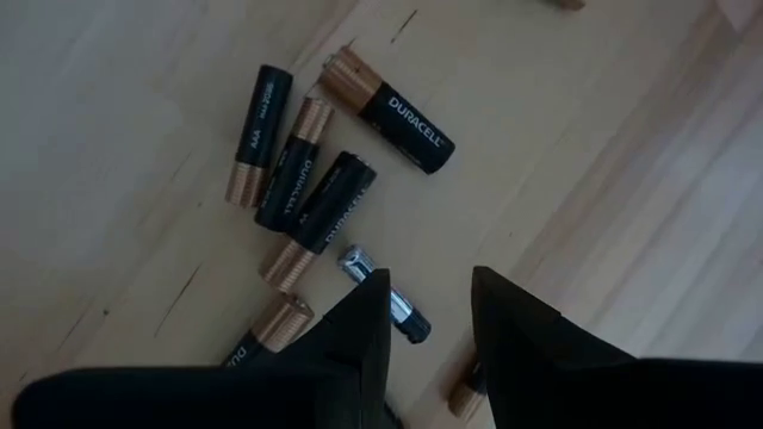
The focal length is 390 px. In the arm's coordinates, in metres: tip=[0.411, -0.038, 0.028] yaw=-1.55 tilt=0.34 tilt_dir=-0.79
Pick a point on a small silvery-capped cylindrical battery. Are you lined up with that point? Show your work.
Small silvery-capped cylindrical battery: at (355, 262)
Going straight down, the gripper lands at: (390, 257)
Error right in the image ≈ -0.013 m
Error up in the image ≈ -0.001 m
Image right, in the arm's axes = (cos(yaw), sin(yaw)) = (cos(-1.55), sin(-1.55)) = (0.021, -1.000)
Image up, in the arm's axes = (-sin(yaw), cos(yaw)) = (1.000, 0.021)
Move = error right × image right + error up × image up = -0.013 × (0.021, -1.000) + (-0.001) × (1.000, 0.021) = (-0.001, 0.013) m
New position = tip + move = (0.411, -0.038) + (-0.001, 0.013) = (0.410, -0.025) m
Length of the move = √((-0.001)² + 0.013²) = 0.013 m
Lined up (within 0.02 m)? 0.013 < 0.02, so yes
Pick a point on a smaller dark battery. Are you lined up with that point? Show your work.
Smaller dark battery: at (277, 212)
Going straight down, the gripper lands at: (390, 257)
Error right in the image ≈ -0.039 m
Error up in the image ≈ 0.018 m
Image right, in the arm's axes = (cos(yaw), sin(yaw)) = (cos(-1.55), sin(-1.55)) = (0.021, -1.000)
Image up, in the arm's axes = (-sin(yaw), cos(yaw)) = (1.000, 0.021)
Move = error right × image right + error up × image up = -0.039 × (0.021, -1.000) + 0.018 × (1.000, 0.021) = (0.017, 0.039) m
New position = tip + move = (0.411, -0.038) + (0.017, 0.039) = (0.428, 0.001) m
Length of the move = √(0.017² + 0.039²) = 0.043 m
Lined up (within 0.02 m)? 0.043 ≥ 0.02, so no
